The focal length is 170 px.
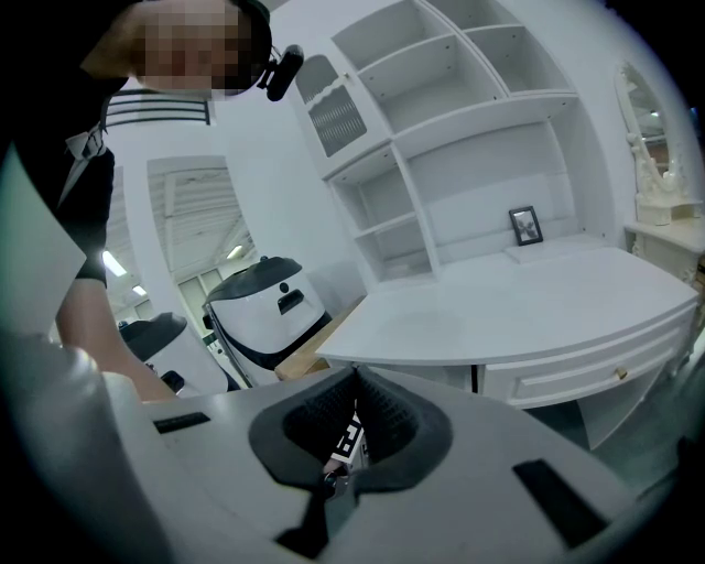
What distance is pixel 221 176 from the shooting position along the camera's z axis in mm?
1610

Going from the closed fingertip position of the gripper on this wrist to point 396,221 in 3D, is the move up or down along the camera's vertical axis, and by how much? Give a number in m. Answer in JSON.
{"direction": "up", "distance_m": 0.273}

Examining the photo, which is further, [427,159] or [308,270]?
[308,270]

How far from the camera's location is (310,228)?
3.460 ft

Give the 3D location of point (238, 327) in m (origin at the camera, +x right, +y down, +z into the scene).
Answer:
(-0.551, 0.201, 0.669)

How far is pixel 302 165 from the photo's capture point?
89.3 cm

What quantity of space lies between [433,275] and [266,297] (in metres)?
0.73

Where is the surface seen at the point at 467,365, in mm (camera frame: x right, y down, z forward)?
(195, 142, 244)

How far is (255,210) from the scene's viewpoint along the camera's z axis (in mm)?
1270

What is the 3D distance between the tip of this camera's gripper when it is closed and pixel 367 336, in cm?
33.6

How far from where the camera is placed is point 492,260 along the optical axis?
543 mm

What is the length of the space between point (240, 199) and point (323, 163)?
1.30 metres

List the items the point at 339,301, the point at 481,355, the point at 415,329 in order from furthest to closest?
the point at 339,301 → the point at 415,329 → the point at 481,355

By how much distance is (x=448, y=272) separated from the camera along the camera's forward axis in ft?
2.02

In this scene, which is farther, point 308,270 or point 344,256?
point 308,270

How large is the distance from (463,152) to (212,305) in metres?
1.37

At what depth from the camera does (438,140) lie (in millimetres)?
490

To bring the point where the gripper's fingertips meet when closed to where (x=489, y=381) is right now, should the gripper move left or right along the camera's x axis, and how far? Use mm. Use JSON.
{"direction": "right", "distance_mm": 246}

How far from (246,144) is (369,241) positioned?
1.46 metres

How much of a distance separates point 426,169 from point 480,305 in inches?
24.71

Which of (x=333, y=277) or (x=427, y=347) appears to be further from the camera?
(x=333, y=277)

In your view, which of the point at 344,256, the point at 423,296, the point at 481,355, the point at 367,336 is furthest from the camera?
the point at 344,256

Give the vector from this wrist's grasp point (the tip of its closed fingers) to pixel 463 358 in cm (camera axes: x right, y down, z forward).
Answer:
(19.3, 7.6, 14.1)

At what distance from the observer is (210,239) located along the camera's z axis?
9.984 feet

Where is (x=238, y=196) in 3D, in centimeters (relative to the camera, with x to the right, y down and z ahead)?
(-115.7, -86.3, 132.0)

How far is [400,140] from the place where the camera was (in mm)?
444

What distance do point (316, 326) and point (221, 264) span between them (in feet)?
17.42
